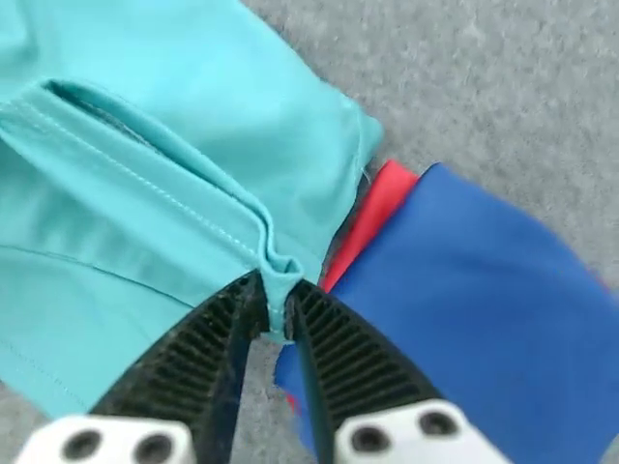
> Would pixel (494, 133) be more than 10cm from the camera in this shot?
yes
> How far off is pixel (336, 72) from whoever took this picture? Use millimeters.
about 252mm
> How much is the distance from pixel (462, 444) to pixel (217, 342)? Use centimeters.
about 5.4cm
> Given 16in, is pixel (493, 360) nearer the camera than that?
yes
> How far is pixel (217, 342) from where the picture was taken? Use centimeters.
about 10.0cm
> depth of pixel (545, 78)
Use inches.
about 11.1in
